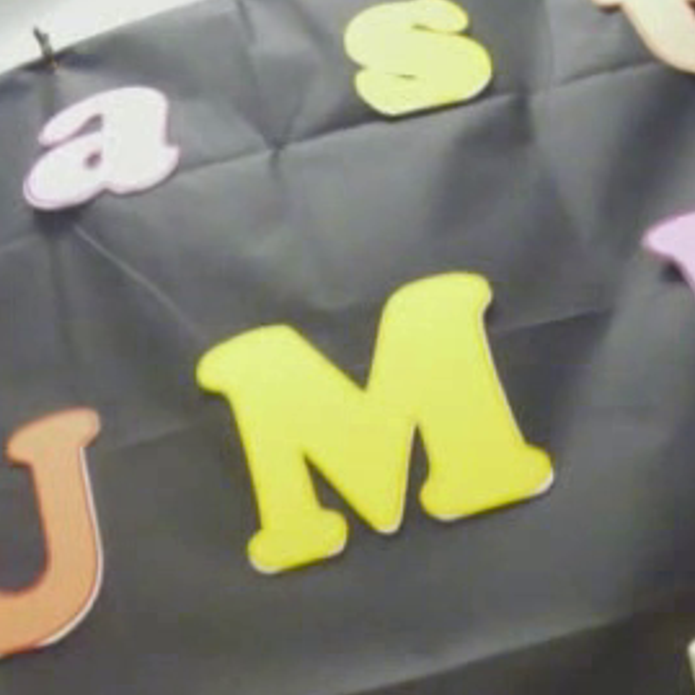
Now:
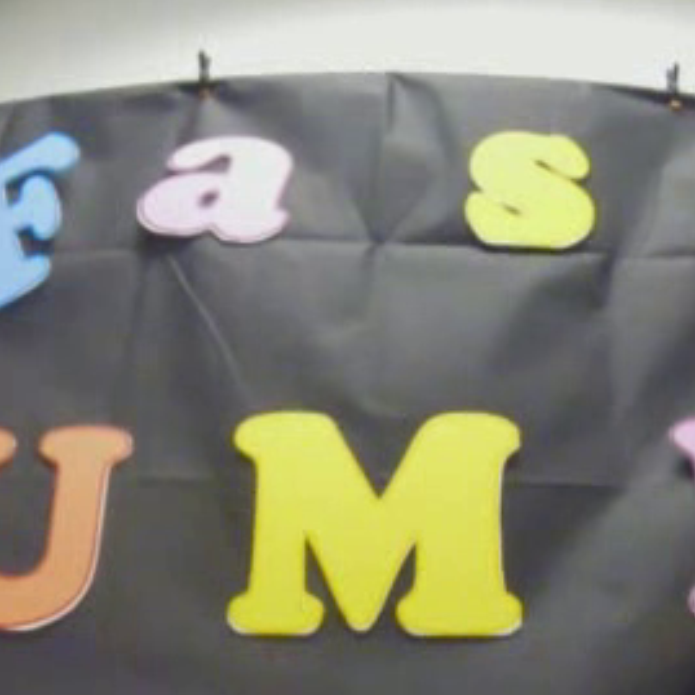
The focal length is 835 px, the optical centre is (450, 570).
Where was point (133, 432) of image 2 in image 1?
[94, 407]
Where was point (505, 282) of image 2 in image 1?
[422, 146]
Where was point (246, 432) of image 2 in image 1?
[208, 369]
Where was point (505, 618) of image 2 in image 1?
[535, 474]
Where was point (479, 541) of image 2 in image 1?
[482, 403]
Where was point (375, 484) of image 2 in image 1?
[356, 378]
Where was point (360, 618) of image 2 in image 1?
[385, 519]
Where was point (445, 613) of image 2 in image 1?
[472, 487]
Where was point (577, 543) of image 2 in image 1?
[585, 377]
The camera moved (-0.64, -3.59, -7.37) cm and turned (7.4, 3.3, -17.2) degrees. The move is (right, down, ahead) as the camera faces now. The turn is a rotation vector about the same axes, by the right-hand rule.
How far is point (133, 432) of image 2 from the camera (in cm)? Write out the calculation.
In image 1: (94, 407)
Lens distortion: too large to triangulate
Estimated depth ≈ 98.6 cm
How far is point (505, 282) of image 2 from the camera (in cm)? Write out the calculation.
In image 1: (422, 146)
Lens distortion: too large to triangulate
Estimated depth ≈ 104.8 cm
